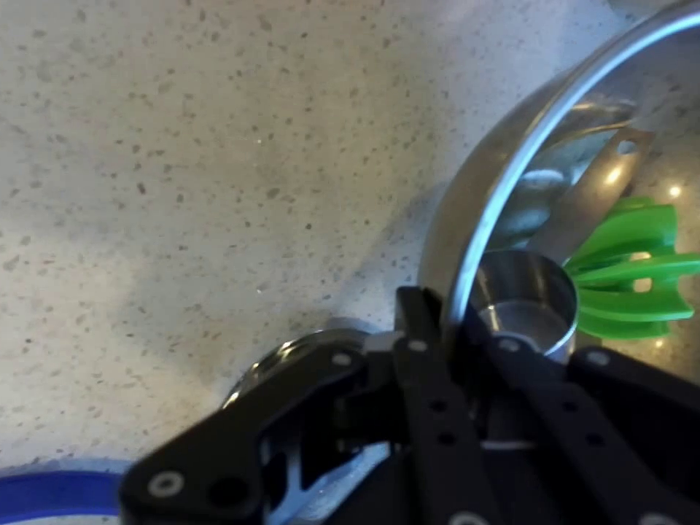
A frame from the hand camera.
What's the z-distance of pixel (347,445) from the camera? Roughly 12 centimeters.
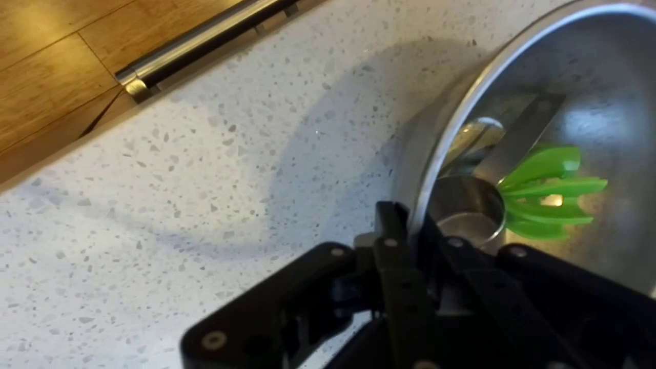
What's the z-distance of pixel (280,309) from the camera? Roughly 9 centimeters.
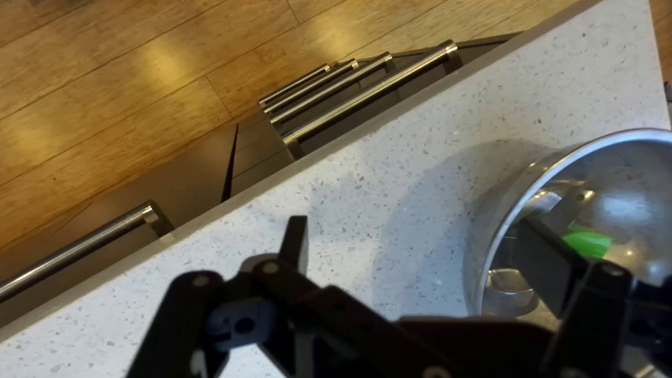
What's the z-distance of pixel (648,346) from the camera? Roughly 11 centimeters.
